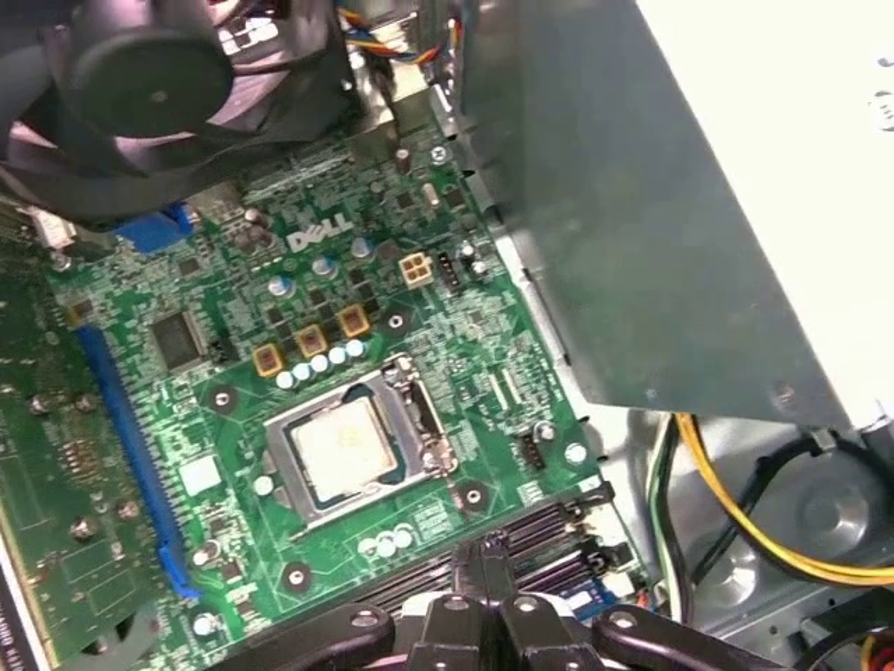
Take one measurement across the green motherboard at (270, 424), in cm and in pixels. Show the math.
Actual span ≈ 16.4 cm
Edge pixels: (186, 210), (339, 597)
Apparent span = √((339 - 186)² + (597 - 210)²) = 416 px
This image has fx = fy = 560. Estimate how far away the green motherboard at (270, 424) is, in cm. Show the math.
Depth = focal length · actual span / apparent span = 560 · 16.4 / 416 = 22.1 cm
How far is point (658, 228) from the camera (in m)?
0.109
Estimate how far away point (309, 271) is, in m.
0.224
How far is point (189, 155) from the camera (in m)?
0.170
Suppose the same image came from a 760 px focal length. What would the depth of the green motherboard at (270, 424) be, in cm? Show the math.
Depth = focal length · actual span / apparent span = 760 · 16.4 / 416 = 30.0 cm
